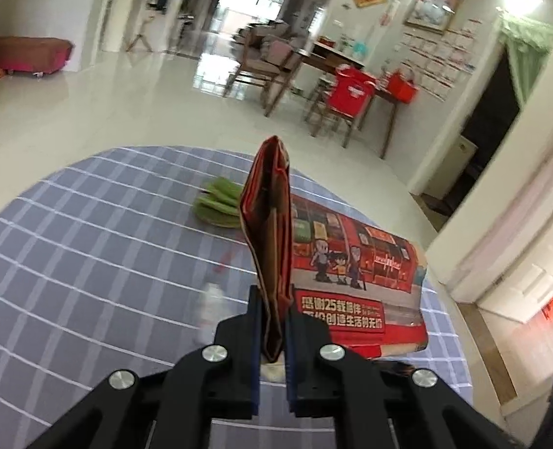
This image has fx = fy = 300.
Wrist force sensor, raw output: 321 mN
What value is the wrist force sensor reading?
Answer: 321 mN
From the camera's point of view, which is nearer: the grey checked cloth at <72, 293> or point <47, 150>?
Answer: The grey checked cloth at <72, 293>, by the look of it.
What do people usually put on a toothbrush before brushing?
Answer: Toothpaste
For this photo, is the spot at <211, 305> or the green packet at <218, 205> closer to the camera?
Answer: The nearer one is the spot at <211, 305>.
What distance is point <474, 89> from the camera at?
Answer: About 212 centimeters.
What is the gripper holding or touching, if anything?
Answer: It is holding a red printed packet.
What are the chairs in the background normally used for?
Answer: They are used for sitting on.
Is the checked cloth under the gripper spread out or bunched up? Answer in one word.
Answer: Spread
